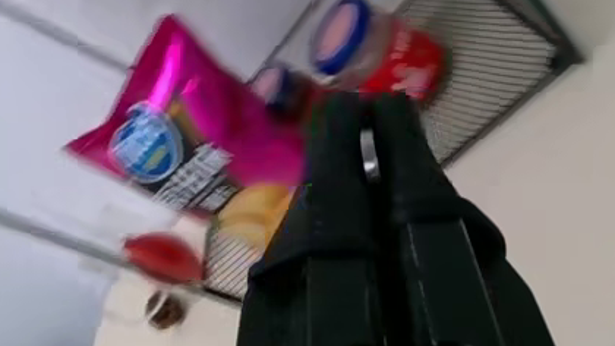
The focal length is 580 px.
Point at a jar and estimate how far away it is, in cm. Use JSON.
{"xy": [365, 49], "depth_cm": 38.2}
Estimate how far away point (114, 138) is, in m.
0.400
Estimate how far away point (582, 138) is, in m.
0.293
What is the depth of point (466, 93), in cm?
38.6
